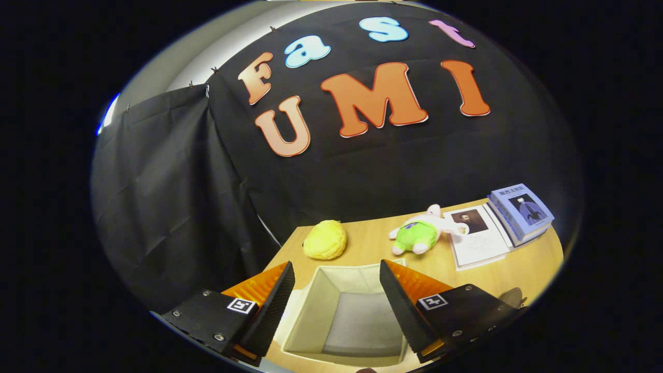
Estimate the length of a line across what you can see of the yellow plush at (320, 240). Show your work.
Physical size ≈ 15.2 cm
Opposite edges: (304, 240), (347, 240)
Apparent size = 347 − 304 = 43 px
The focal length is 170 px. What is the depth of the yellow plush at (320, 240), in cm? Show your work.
Depth = focal length × physical size ÷ apparent size = 170 × 15.2 ÷ 43 = 60.1 cm
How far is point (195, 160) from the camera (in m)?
0.699
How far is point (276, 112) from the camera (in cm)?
69.7
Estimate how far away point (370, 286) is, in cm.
32.4
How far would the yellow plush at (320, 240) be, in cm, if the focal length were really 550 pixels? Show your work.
Depth = focal length × physical size ÷ apparent size = 550 × 15.2 ÷ 43 = 194.4 cm
